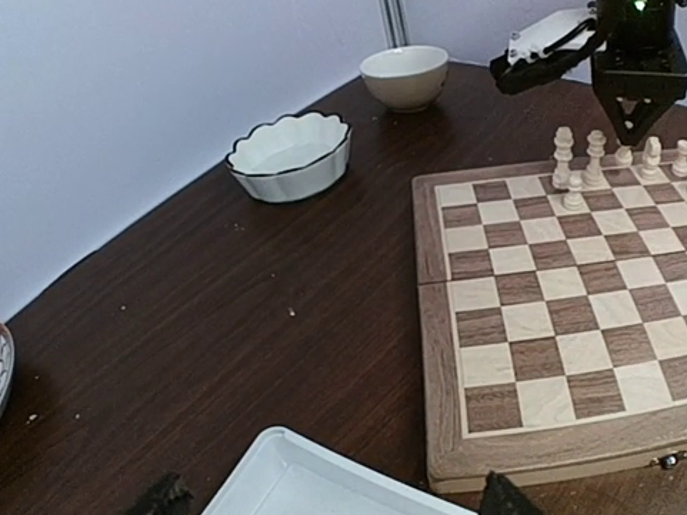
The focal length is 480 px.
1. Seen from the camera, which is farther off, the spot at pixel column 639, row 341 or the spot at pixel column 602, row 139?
The spot at pixel column 602, row 139
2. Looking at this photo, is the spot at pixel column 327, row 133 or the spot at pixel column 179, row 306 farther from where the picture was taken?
The spot at pixel column 327, row 133
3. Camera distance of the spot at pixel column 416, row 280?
37.7 cm
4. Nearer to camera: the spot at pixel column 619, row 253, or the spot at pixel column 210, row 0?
The spot at pixel column 619, row 253
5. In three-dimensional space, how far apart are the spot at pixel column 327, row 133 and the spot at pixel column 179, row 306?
26.3 cm
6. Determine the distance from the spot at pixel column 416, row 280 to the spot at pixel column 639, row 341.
17.7 cm
